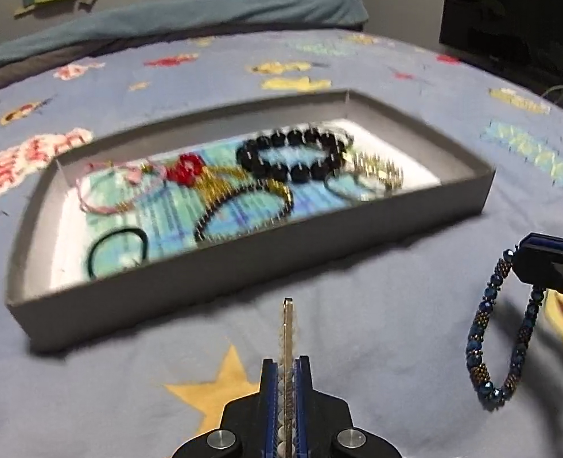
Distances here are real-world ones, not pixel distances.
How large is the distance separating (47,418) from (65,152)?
0.229 meters

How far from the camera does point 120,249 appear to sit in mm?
200

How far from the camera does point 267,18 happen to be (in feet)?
3.542

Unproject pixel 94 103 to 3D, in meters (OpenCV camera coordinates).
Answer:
(-0.290, -0.207, 0.479)

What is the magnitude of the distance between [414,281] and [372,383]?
0.063 metres

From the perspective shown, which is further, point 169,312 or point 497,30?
point 497,30

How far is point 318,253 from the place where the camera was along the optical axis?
17.8cm

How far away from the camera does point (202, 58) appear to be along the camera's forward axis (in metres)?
0.706

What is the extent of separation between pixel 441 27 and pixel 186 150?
1807mm

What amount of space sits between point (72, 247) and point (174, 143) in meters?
0.137

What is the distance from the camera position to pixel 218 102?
16.62 inches

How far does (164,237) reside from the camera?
0.209 m

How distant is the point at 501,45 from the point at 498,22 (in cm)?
11.2

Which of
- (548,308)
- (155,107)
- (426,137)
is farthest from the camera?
(155,107)

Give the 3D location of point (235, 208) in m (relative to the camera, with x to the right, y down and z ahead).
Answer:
(-0.030, -0.013, 0.230)

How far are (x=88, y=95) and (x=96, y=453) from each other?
0.605 meters

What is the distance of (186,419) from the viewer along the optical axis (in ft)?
0.398

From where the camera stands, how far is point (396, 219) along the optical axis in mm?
188

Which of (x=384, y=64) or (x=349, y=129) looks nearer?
(x=349, y=129)

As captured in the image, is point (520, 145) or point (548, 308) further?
point (520, 145)

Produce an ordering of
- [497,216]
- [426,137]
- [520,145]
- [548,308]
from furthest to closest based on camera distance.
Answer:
[520,145], [426,137], [497,216], [548,308]

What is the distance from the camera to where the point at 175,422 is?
12.0 centimetres

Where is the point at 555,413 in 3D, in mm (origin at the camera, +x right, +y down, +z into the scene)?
(140, 86, 120)
